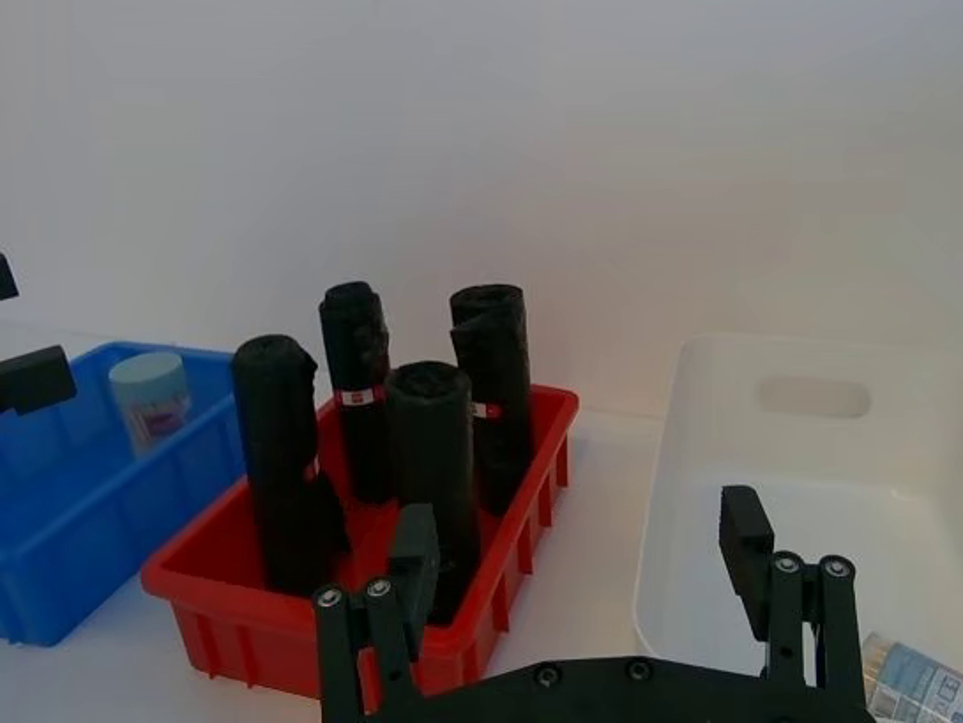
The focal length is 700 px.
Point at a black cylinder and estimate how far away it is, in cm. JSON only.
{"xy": [430, 391], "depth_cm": 33.5}
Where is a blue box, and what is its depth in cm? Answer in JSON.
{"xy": [89, 509], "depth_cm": 40.1}
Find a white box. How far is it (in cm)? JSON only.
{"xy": [886, 458], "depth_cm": 48.7}
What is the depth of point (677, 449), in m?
0.479
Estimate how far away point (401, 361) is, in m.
0.674
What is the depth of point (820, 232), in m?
0.515
